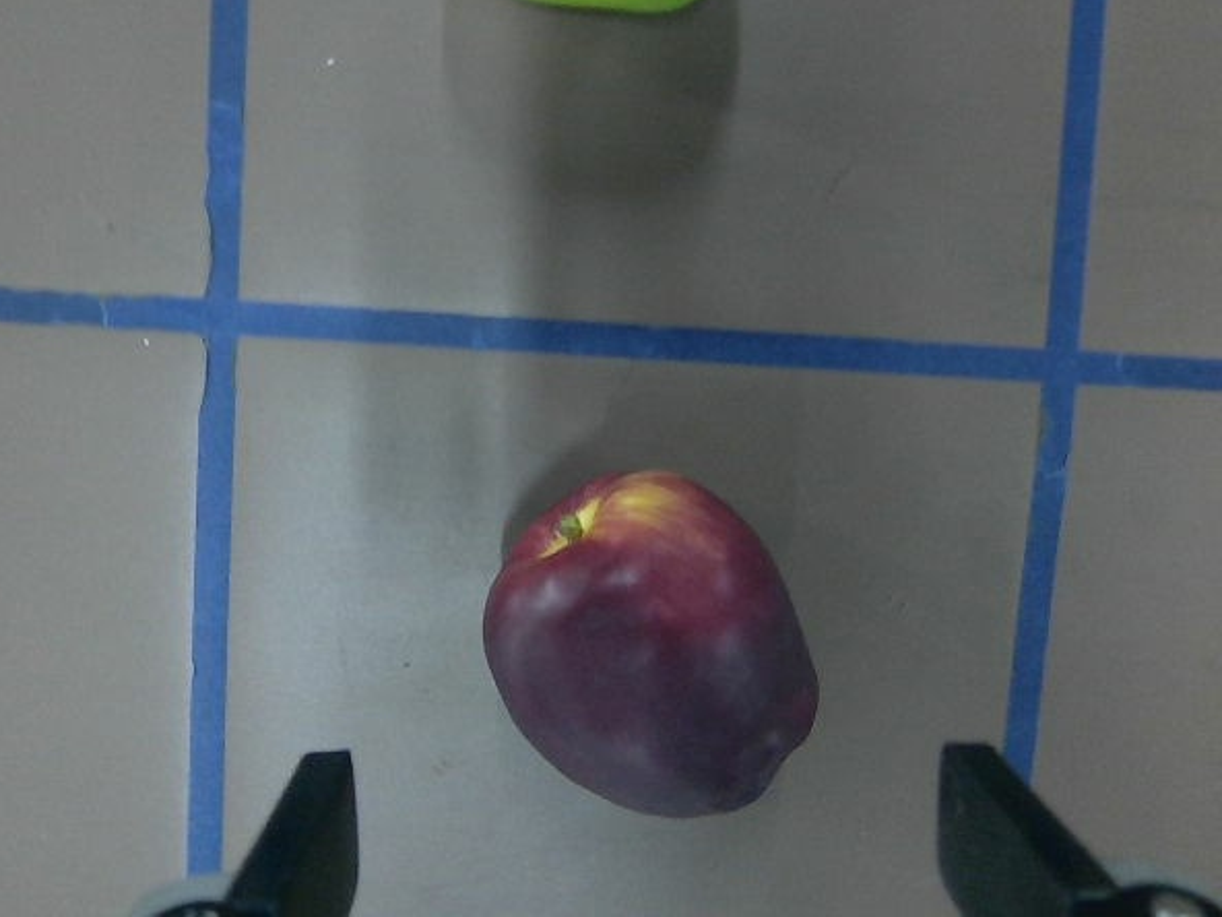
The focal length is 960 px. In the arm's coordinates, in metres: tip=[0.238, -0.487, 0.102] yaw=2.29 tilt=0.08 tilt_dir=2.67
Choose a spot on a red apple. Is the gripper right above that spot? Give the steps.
Red apple: at (647, 647)
Going straight down, the gripper lands at: (605, 656)
Offset right in the image ≈ 0.010 m
Offset up in the image ≈ 0.002 m
Image right, in the arm's axes = (cos(yaw), sin(yaw)) = (cos(2.29), sin(2.29)) = (-0.659, 0.752)
Image up, in the arm's axes = (-sin(yaw), cos(yaw)) = (-0.752, -0.659)
Move = offset right × image right + offset up × image up = 0.010 × (-0.659, 0.752) + 0.002 × (-0.752, -0.659) = (-0.008, 0.006) m
Goal = tip + move = (0.238, -0.487) + (-0.008, 0.006) = (0.230, -0.481) m
Length of the move = √((-0.008)² + 0.006²) = 0.010 m
Lined up (within 0.02 m)? 0.010 < 0.02, so yes
